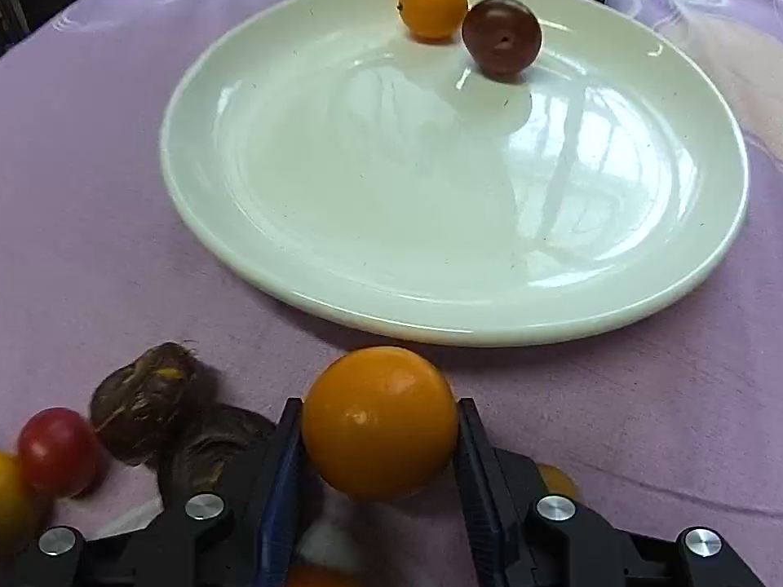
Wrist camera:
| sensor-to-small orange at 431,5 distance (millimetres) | 239 |
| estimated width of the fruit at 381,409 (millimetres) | 34 |
